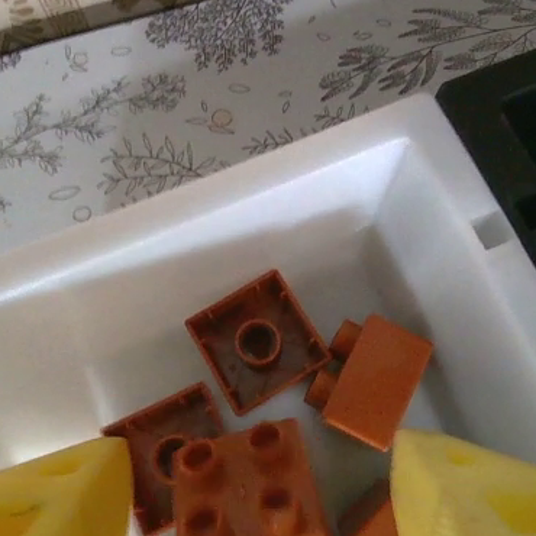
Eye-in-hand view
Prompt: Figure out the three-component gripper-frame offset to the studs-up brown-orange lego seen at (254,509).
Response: Left: 0.0 in; down: 1.4 in; forward: 0.8 in

